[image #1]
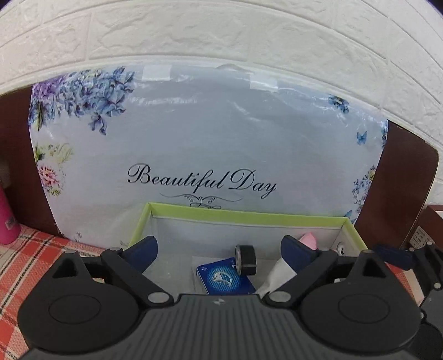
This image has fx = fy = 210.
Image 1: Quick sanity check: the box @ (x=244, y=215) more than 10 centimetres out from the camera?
Yes.

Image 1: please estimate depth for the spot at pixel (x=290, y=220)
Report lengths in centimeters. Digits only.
24.9

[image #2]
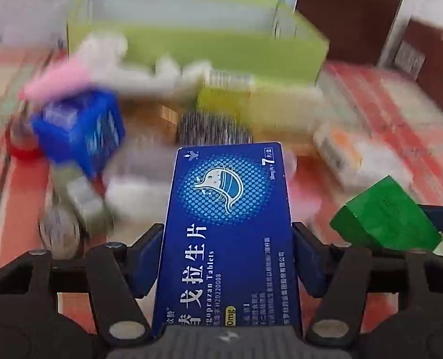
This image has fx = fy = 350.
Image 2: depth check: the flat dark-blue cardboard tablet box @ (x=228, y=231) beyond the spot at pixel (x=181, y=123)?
No.

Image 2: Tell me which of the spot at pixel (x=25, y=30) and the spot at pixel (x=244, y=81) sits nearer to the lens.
spot at pixel (x=244, y=81)

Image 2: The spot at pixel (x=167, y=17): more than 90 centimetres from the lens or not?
No.

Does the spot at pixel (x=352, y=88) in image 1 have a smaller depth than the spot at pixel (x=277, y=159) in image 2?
No.

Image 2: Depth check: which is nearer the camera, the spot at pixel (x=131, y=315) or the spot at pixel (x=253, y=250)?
spot at pixel (x=131, y=315)

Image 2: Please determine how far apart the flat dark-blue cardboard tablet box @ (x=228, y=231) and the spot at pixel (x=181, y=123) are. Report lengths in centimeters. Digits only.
18.2

